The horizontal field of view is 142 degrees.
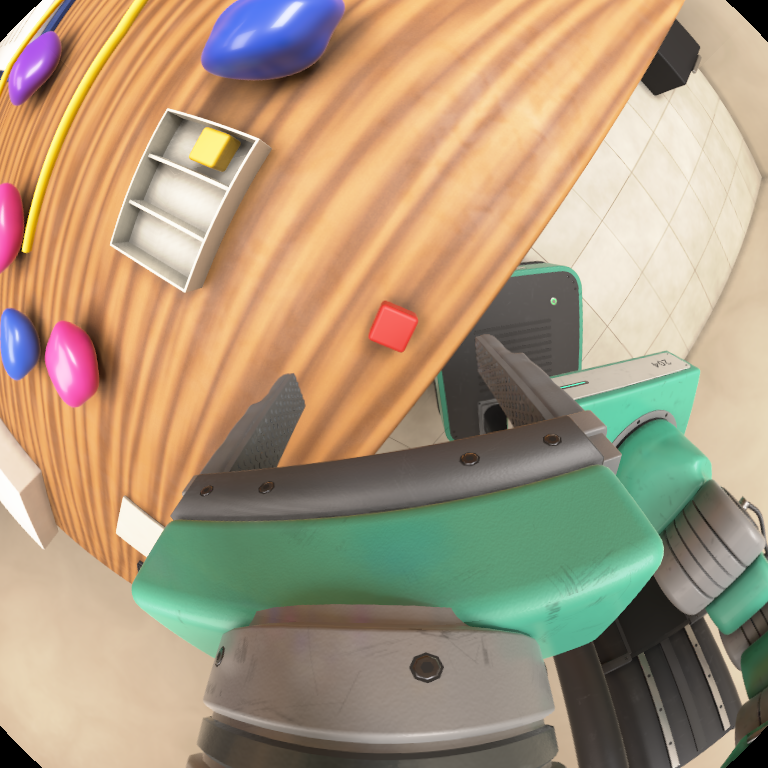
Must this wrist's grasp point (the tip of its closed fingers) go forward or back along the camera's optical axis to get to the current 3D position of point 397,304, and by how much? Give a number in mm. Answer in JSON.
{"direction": "forward", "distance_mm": 102}

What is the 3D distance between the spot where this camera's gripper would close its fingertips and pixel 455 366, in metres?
0.677

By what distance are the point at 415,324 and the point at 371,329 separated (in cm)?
3.9

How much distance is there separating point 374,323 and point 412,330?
3.4cm

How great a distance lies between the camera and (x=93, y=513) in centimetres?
48.5

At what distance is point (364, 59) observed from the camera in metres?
0.179

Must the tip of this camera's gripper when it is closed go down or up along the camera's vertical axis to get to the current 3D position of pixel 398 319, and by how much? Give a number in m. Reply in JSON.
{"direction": "up", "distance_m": 0.049}

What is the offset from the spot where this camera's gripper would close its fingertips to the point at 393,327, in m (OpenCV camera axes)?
(0.007, -0.043, 0.083)

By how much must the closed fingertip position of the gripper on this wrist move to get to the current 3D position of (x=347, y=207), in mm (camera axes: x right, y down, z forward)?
(-35, -153, 63)

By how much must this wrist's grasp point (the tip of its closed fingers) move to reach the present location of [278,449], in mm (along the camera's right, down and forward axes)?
(-54, 39, -41)

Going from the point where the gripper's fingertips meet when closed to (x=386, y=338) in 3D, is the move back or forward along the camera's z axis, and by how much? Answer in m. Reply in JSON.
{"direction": "forward", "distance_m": 0.087}

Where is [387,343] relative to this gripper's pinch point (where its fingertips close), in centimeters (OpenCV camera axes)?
(0.2, -2.9, 8.9)

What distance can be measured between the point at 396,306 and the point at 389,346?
0.037m

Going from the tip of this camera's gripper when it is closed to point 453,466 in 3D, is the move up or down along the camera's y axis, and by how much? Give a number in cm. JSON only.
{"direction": "down", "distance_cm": 2.5}

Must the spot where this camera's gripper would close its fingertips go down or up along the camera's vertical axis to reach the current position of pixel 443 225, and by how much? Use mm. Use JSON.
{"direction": "up", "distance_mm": 138}

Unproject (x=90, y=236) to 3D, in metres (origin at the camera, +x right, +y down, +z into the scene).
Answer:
(-0.383, -0.192, 0.240)

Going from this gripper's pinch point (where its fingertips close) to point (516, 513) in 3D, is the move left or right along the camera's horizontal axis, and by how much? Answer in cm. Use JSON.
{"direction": "right", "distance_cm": 2.2}

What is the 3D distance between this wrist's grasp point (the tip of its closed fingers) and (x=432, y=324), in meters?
0.129

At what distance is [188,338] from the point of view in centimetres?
30.2

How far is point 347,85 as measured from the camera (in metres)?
0.193
